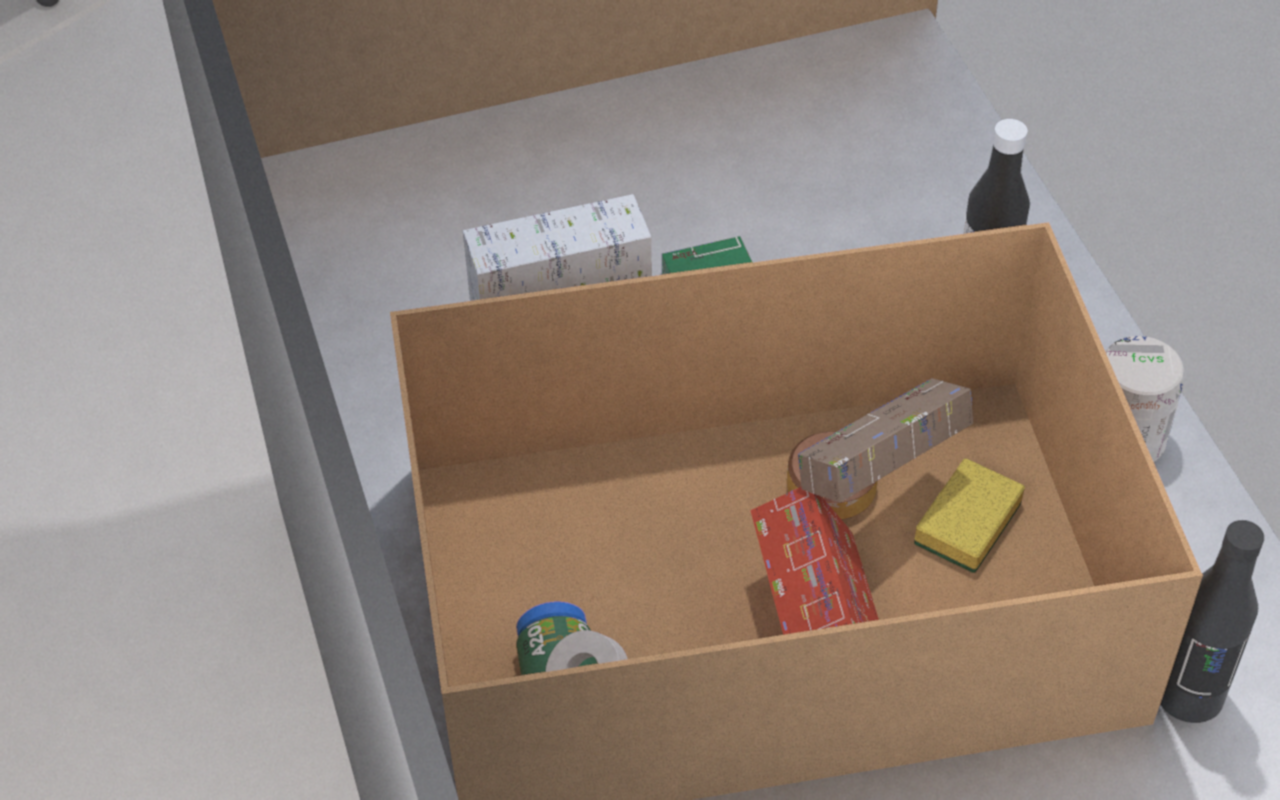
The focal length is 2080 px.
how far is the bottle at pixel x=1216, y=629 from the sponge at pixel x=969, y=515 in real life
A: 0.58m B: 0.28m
B: 0.28m
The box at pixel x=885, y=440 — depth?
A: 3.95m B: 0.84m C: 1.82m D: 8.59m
C: 1.82m
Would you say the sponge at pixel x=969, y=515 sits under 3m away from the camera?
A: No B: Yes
B: Yes
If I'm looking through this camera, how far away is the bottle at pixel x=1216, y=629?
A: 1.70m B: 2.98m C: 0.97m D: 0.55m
A: 1.70m
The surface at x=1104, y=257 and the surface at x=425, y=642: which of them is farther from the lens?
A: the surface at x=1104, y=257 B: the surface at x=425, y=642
A: the surface at x=1104, y=257
